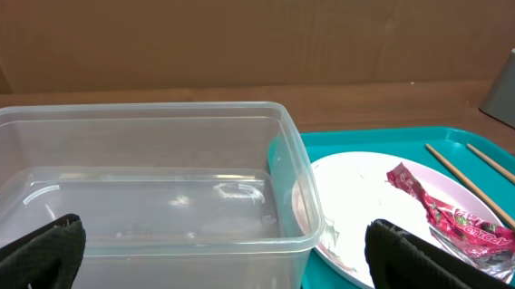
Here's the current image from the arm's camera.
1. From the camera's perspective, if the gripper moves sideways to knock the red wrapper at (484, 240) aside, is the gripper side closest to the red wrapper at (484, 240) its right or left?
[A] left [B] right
[B]
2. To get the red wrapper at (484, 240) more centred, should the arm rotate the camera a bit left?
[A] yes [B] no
[B]
